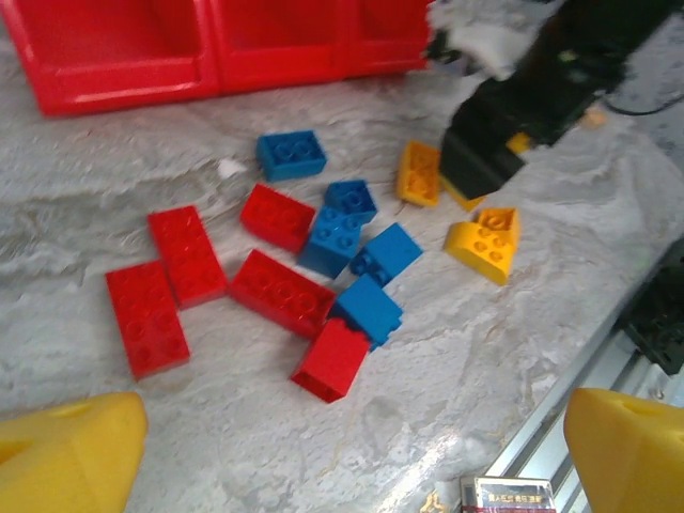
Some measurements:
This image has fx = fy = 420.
Q1. Sweeping across the picture rightward, which of the blue brick located at (289,155) or the small orange-yellow brick located at (419,168) gets touched first?
A) the small orange-yellow brick
B) the blue brick
A1. B

Q2. Pick the item nearer the photo's right edge: the blue brick located at (289,155) or the small orange-yellow brick located at (419,168)?
A) the small orange-yellow brick
B) the blue brick
A2. A

